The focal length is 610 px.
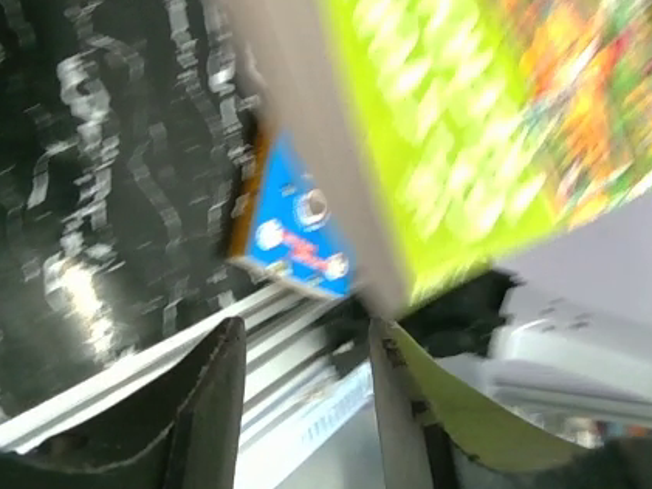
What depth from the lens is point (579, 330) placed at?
52.2 centimetres

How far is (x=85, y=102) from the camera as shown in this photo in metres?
0.388

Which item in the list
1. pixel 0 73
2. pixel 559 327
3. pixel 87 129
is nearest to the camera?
pixel 0 73

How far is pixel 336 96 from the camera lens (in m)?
0.187

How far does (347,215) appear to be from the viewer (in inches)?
8.15

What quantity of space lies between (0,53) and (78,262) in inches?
5.18

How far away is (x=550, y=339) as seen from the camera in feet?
1.719

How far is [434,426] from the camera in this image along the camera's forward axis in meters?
0.092

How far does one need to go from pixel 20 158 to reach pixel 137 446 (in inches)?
13.12

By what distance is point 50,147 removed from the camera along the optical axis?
14.51 inches

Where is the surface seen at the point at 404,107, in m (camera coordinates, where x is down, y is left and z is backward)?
(-0.042, -0.024, -0.184)

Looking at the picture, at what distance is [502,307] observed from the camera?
550 millimetres

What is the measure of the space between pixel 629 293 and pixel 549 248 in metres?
0.120

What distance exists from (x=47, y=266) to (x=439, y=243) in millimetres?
272

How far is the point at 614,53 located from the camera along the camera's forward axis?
0.217 meters

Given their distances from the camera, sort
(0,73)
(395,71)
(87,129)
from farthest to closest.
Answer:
1. (87,129)
2. (0,73)
3. (395,71)

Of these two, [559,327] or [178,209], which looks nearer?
[178,209]

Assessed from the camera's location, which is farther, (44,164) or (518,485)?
(44,164)

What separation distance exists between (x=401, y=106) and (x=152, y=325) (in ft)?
0.995

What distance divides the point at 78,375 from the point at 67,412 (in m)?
0.023

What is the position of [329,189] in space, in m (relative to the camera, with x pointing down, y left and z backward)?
(-0.019, -0.001, -0.212)

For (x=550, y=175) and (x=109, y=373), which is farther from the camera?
(x=109, y=373)

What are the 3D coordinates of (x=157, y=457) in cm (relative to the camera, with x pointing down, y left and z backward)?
(2.7, 2.2, -7.7)
